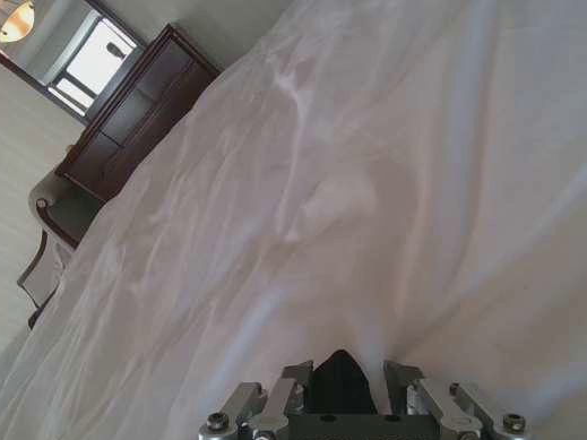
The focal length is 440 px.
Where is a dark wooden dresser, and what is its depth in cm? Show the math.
Position in the image: (161, 87)
Edges: (79, 186), (193, 47)
Span in the image = sqrt((193 - 79)^2 + (186 - 47)^2) = 180 px
Physical span ≈ 113.7 cm
Depth = focal length * physical span / span in the image = 440 * 113.7 / 180 = 277.9 cm
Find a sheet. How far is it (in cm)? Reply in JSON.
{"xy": [448, 187], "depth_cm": 23.0}
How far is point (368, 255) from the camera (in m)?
0.251
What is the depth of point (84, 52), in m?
2.853
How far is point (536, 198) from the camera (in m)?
0.186
